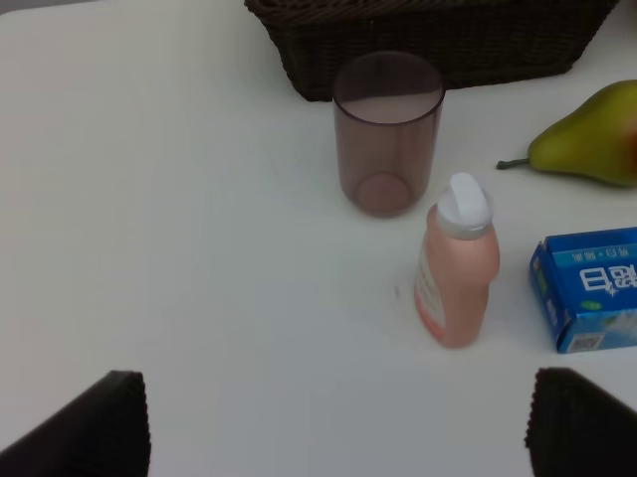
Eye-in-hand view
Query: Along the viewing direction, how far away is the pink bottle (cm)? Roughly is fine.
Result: 26 cm
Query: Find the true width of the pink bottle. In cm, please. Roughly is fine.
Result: 4 cm
